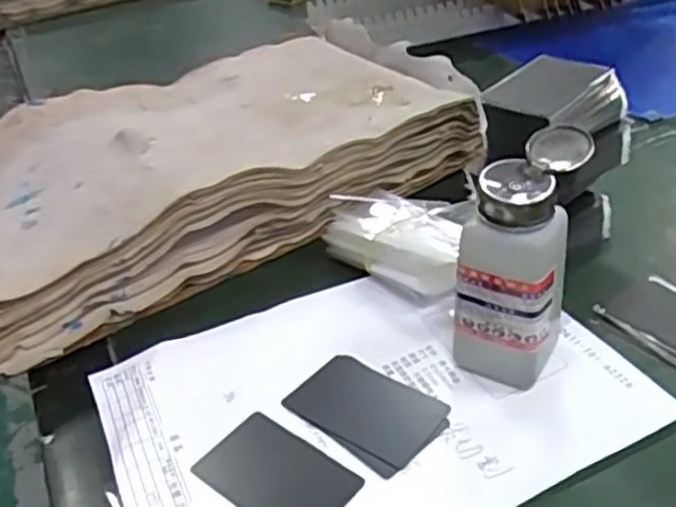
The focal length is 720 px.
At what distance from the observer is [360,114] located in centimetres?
58.2

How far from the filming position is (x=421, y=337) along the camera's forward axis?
464 mm

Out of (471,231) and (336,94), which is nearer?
(471,231)

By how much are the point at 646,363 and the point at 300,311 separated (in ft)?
0.724

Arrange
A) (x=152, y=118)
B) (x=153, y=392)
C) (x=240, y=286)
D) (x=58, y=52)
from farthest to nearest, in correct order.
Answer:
1. (x=58, y=52)
2. (x=152, y=118)
3. (x=240, y=286)
4. (x=153, y=392)

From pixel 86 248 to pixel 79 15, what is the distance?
32.09 inches

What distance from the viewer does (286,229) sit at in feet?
1.777

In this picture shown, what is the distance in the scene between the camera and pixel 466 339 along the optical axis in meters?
0.422

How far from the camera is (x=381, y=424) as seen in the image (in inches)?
16.00

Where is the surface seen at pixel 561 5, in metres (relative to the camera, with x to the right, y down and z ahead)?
(0.277, -0.308, 0.891)

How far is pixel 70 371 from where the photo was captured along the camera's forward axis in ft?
1.591

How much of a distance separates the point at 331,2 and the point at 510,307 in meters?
0.679

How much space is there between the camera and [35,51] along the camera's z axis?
1028 mm

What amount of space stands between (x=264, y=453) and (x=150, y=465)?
0.209ft

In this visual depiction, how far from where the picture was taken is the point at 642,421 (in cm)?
39.4

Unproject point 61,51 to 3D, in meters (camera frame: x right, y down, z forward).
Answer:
(-0.394, -0.288, 1.026)

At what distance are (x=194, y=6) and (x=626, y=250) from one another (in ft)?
2.896

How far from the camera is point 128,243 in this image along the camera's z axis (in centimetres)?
46.9

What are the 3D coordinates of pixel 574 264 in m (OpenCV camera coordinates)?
(0.167, 0.008, 0.509)

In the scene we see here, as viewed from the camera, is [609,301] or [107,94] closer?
[609,301]

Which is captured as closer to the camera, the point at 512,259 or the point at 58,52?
the point at 512,259

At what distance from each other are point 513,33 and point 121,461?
2.337ft

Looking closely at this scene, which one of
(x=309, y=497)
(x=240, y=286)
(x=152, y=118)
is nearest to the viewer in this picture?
(x=309, y=497)
